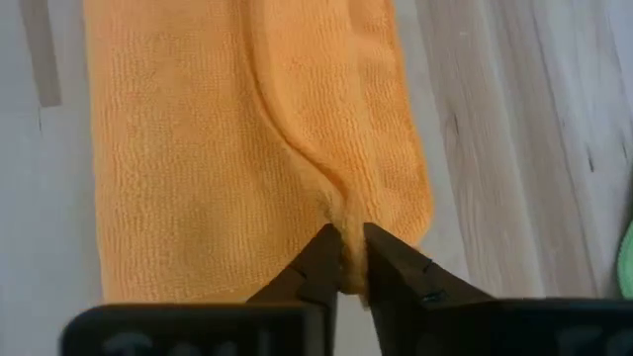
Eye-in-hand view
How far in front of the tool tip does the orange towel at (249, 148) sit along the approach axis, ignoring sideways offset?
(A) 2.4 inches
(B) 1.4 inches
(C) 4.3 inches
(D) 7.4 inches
(B)
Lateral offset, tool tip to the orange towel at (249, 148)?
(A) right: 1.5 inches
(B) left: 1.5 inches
(B)
